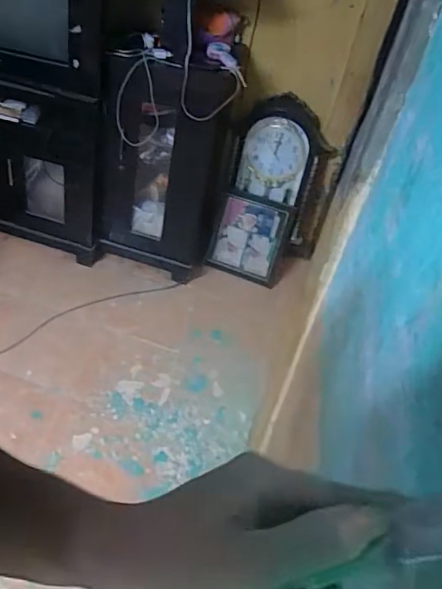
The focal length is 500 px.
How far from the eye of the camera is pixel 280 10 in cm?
162.8

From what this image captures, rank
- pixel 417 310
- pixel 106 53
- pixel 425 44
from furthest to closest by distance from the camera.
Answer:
pixel 106 53
pixel 425 44
pixel 417 310

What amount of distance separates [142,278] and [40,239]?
0.445m

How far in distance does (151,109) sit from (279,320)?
92.2 centimetres

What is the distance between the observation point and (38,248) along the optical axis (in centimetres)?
200.0

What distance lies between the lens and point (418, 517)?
288 mm

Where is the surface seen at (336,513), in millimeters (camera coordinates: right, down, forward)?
(52, 100, 283)

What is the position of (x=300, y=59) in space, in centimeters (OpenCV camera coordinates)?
(29.5, -86.4, 175.3)

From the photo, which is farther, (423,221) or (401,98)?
(401,98)

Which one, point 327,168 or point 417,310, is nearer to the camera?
point 417,310

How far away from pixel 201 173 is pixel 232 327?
2.018 feet

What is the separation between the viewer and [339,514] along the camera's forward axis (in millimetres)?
281

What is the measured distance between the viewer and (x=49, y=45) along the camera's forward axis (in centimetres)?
200.7

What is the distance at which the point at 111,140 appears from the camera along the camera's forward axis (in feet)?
5.352

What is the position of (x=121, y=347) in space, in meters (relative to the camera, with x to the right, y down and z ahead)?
(-0.367, 0.177, 1.847)

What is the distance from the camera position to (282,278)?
6.900 feet

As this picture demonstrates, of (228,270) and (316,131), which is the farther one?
(228,270)

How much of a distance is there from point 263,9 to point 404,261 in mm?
1419

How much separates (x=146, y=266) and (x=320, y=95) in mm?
965

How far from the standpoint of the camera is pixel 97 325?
1868 mm

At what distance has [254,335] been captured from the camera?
1.953 meters

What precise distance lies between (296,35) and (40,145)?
3.305 ft

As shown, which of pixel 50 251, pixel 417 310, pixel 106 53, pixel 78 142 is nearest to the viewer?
pixel 417 310
